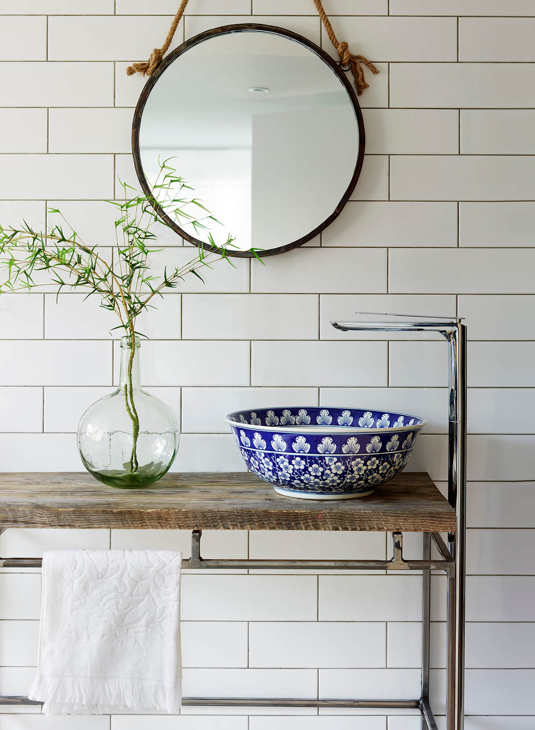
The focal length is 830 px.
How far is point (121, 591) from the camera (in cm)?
161.1
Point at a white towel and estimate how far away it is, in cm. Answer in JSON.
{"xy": [109, 633], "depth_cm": 162.1}
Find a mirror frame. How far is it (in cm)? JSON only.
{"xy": [226, 31], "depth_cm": 190.4}
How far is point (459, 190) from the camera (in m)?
1.939
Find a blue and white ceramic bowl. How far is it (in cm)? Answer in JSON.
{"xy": [324, 448], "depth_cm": 158.3}
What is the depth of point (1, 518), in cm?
159.0
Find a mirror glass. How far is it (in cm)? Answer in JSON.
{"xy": [253, 135], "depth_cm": 192.0}
